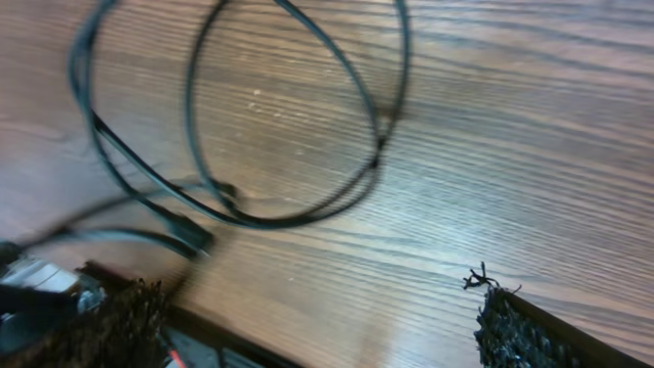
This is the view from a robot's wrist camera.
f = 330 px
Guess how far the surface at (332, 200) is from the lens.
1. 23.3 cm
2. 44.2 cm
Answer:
1
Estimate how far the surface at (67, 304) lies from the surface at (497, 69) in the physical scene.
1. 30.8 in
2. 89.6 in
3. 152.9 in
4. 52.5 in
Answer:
2
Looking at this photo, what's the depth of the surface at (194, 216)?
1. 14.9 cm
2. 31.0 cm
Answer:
2
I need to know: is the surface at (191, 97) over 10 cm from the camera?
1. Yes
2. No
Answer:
1
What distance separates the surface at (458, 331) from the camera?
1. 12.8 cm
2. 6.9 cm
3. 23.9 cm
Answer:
3
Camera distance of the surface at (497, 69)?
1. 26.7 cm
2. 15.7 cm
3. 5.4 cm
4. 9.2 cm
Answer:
2
